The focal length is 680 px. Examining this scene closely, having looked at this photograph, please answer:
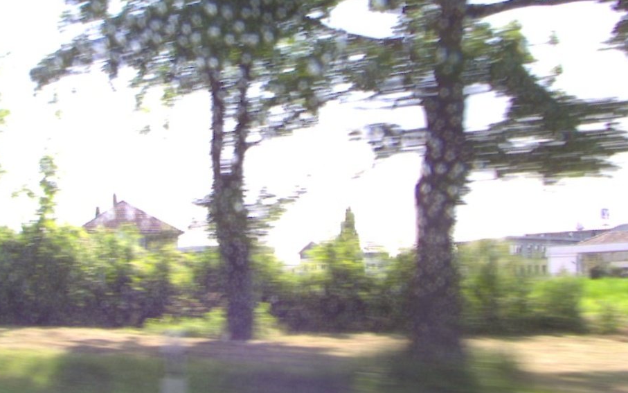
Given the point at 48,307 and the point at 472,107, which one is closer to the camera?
the point at 472,107

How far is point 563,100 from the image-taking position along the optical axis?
310 inches

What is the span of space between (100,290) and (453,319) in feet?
47.9

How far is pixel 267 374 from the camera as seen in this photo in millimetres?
9186

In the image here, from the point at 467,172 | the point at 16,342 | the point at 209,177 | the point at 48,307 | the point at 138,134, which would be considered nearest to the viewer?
the point at 467,172

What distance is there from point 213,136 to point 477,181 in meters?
9.16

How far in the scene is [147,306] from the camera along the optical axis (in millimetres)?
19882

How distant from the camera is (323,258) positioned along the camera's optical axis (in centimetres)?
2109

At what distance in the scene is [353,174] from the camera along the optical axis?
963 centimetres

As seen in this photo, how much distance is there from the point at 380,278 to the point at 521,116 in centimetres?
1309

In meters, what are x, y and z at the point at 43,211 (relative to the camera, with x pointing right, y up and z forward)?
(-7.96, -0.37, 19.23)

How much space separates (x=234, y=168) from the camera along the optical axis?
1618cm

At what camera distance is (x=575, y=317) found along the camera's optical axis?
65.2 feet

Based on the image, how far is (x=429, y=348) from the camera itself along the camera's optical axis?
887 centimetres

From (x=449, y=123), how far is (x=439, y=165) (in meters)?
0.51

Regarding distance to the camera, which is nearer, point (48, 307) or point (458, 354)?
point (458, 354)

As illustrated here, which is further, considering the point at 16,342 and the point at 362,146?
the point at 16,342

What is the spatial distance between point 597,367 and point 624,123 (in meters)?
4.41

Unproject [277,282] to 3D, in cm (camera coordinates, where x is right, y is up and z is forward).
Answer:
(-112, -247, 2031)

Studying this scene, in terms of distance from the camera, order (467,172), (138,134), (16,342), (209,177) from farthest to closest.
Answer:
(138,134)
(209,177)
(16,342)
(467,172)

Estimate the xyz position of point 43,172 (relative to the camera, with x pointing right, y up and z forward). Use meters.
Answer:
(-8.05, 0.72, 19.54)

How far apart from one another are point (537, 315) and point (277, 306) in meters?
7.24

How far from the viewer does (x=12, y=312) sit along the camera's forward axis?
19732mm
